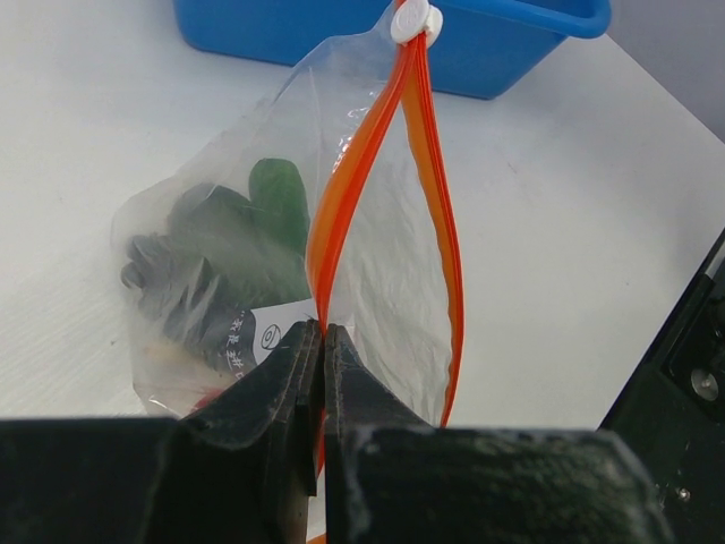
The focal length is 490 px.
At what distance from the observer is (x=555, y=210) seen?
1.626 ft

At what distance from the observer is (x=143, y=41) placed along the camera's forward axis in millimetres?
420

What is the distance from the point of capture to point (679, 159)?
59.3 centimetres

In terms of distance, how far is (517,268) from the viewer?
1.482 feet

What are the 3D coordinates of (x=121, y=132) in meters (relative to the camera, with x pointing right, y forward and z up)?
(-0.191, 0.380, 0.111)

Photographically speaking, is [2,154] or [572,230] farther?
[572,230]

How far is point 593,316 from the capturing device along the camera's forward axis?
1.503ft

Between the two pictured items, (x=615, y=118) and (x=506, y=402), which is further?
(x=615, y=118)

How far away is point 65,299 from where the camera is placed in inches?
12.55

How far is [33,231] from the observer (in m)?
0.33

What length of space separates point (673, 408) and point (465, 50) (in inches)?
14.44

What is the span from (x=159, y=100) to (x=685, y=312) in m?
0.53

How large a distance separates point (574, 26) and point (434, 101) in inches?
5.45

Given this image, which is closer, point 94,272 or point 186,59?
point 94,272

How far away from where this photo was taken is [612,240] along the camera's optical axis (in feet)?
1.66

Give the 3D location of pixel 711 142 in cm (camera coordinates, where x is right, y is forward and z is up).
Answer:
(43.4, 62.8, 16.1)

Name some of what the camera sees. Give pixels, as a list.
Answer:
- bag [385, 261]
- white zipper slider [416, 20]
- red-orange zipper [338, 210]

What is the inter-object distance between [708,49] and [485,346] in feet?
1.63
